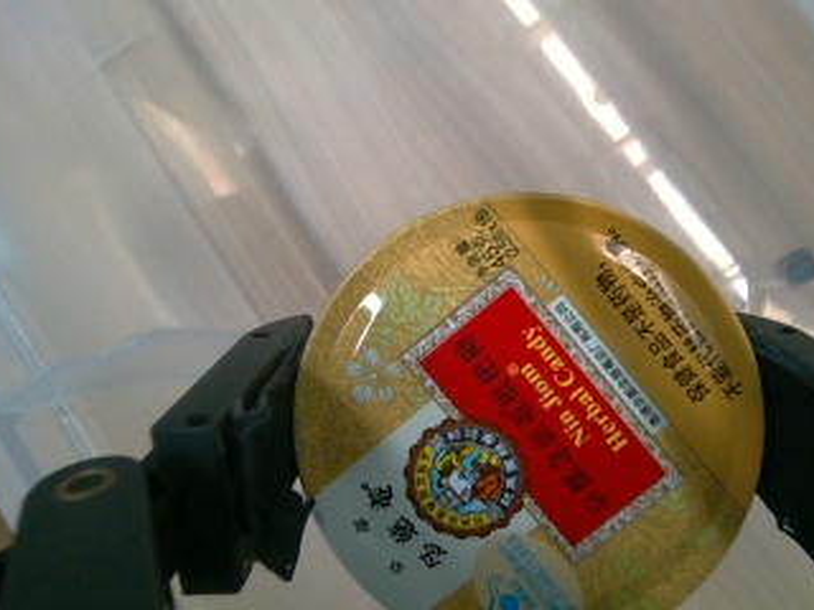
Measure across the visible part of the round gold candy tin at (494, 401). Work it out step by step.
Actual size ~ 6.1 cm
Edges: (298, 401), (761, 401)
Size in pixels = 761 - 298 = 463 px
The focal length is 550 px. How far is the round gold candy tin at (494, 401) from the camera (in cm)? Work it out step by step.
Depth = focal length * actual size / size in pixels = 550 * 6.1 / 463 = 7.2 cm
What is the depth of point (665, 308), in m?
0.071
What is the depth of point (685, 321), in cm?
7.1
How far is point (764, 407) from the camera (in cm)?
7.8
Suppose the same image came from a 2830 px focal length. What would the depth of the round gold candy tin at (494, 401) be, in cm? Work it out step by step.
Depth = focal length * actual size / size in pixels = 2830 * 6.1 / 463 = 37.3 cm
